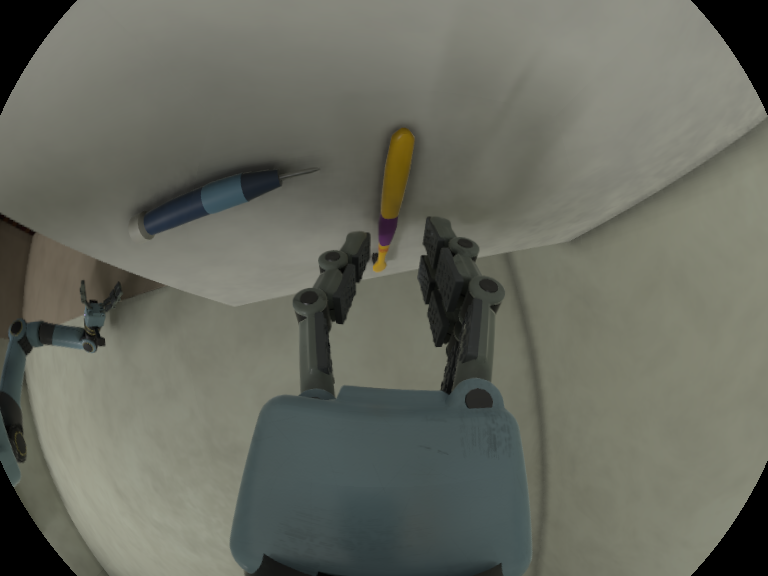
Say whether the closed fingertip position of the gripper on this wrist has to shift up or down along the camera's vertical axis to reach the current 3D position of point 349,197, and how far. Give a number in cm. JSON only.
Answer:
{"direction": "up", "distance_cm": 3.3}

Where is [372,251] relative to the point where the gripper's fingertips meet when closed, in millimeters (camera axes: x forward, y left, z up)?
(101, 18, 16)

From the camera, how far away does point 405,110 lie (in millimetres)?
82

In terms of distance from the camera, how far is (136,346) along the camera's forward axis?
49.1 cm

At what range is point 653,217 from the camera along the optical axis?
20.8cm

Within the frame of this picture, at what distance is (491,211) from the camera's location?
0.203 meters

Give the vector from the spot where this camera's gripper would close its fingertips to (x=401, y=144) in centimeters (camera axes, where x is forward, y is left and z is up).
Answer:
(-5.0, -0.1, 4.1)

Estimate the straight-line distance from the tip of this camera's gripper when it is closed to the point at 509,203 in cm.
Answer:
12.3

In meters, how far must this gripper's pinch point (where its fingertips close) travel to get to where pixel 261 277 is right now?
0.162

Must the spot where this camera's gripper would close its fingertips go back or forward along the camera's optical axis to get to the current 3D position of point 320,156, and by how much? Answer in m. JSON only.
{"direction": "back", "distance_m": 0.045}

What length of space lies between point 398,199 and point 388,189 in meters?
0.012

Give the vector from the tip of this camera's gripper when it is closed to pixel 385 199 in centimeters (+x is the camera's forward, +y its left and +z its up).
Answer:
(-1.0, 0.6, 3.0)

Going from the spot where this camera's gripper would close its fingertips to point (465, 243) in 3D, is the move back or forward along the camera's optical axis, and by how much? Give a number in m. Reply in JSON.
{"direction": "back", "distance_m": 0.031}

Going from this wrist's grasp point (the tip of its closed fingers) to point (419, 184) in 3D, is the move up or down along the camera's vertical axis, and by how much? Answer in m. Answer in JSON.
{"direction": "up", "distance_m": 0.042}

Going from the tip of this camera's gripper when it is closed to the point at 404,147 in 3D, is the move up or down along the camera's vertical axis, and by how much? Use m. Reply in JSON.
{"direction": "up", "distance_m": 0.041}

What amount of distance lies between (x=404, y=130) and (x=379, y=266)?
6.48 inches

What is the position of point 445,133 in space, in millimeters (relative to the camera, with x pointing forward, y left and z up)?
(99, -28, 71)

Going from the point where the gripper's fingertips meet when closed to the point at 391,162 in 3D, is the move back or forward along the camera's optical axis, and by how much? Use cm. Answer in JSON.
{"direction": "back", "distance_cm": 3.9}

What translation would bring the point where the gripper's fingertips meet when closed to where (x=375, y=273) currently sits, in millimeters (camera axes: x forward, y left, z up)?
(191, 18, 0)
